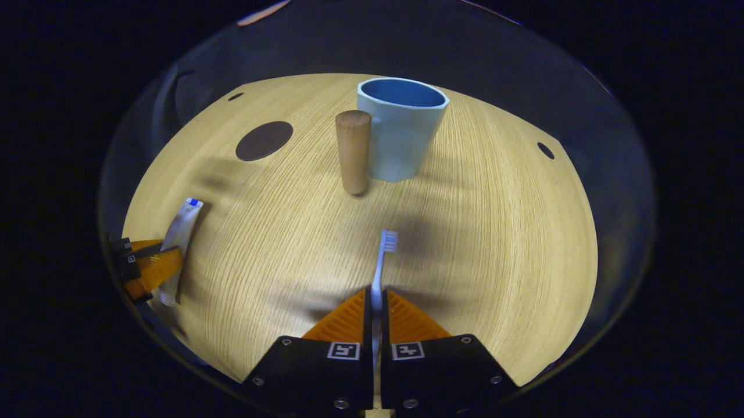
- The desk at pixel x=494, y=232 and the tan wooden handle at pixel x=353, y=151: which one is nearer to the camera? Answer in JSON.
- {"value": "tan wooden handle"}
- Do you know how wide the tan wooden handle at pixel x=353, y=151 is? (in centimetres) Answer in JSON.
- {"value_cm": 2.1}
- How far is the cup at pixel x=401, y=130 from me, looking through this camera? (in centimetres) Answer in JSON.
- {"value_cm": 13.1}
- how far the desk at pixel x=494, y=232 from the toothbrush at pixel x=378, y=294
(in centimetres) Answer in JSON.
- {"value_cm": 14.1}
